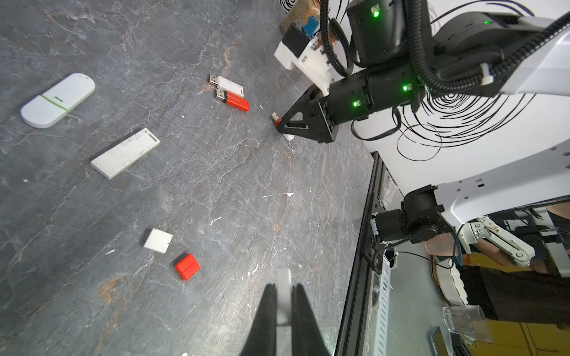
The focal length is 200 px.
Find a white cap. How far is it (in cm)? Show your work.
Position in the image: (158, 240)
Endpoints: (148, 237), (168, 244)
Size in pixels = sqrt((168 - 148)^2 + (244 - 237)^2) = 21 px
True size: about 1.8 cm
Distance from the camera = focal length * true size / size in pixels = 200 * 1.8 / 21 = 17.1 cm
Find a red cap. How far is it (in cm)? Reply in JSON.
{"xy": [187, 266], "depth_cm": 18.6}
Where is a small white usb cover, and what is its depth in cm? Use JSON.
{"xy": [283, 281], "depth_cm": 9.8}
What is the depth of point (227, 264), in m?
0.220
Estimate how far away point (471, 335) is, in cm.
57.7
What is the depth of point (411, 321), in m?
0.467
